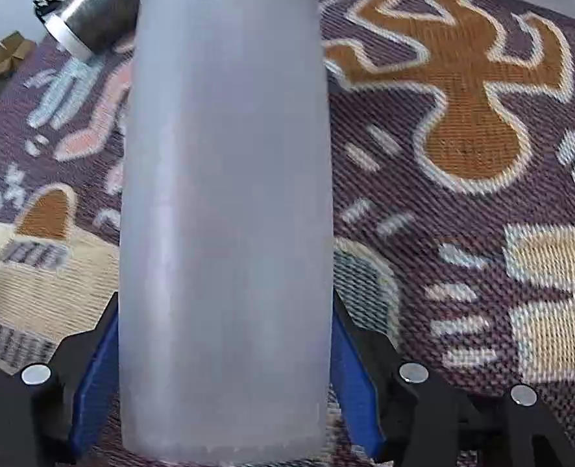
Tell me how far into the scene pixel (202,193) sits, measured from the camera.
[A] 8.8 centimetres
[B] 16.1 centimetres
A
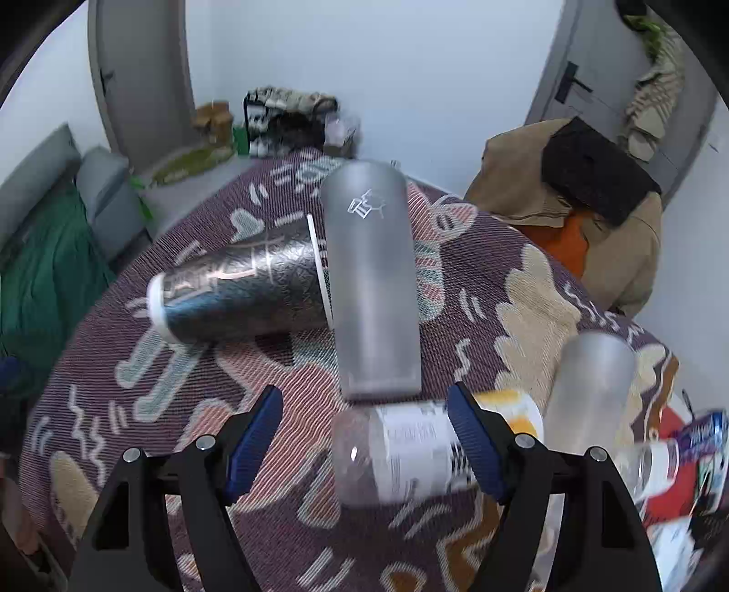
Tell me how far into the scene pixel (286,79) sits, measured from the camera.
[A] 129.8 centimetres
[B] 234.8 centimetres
A
